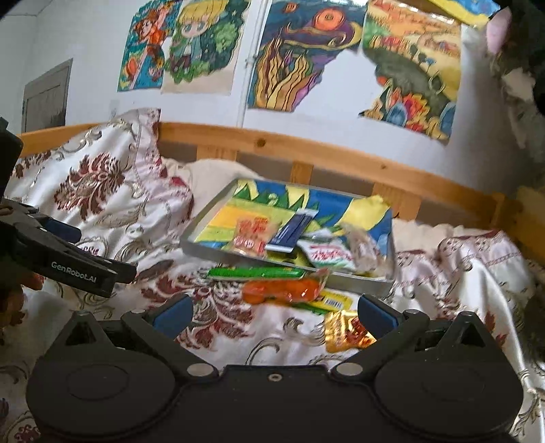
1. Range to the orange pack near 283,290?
Approximately 0.320 m
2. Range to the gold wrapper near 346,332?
Approximately 0.292 m
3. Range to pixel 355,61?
Approximately 0.495 m
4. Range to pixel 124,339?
Approximately 0.074 m
